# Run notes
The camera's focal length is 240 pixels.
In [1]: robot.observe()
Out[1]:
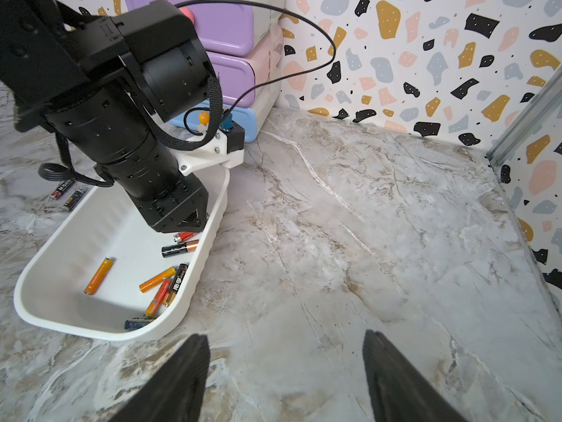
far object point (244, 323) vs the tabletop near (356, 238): tabletop near (356, 238)
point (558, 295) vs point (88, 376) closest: point (88, 376)
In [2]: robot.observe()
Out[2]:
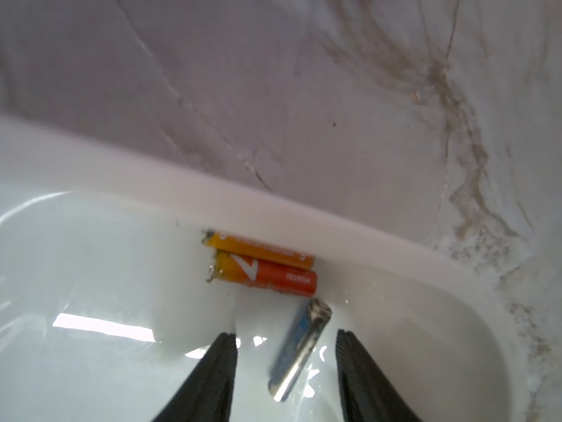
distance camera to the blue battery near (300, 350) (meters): 0.109
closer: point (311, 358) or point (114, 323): point (114, 323)
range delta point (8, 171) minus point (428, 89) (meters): -0.031
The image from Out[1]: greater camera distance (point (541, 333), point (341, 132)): point (341, 132)
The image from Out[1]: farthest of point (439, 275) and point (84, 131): point (439, 275)
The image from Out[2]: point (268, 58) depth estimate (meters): 0.087
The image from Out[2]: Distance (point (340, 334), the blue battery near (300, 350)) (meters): 0.029
